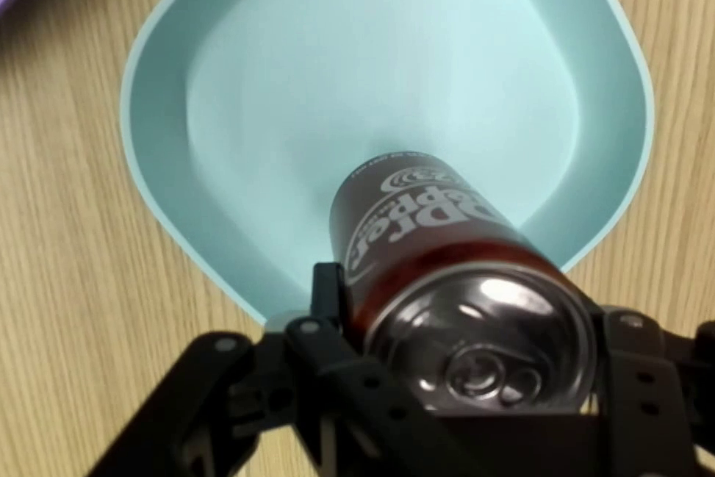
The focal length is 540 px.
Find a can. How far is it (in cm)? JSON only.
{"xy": [471, 317], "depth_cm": 12.7}
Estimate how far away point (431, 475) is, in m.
0.071
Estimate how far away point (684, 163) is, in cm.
25.5
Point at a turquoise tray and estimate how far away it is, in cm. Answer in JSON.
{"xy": [301, 75], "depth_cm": 22.2}
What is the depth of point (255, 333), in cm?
25.8
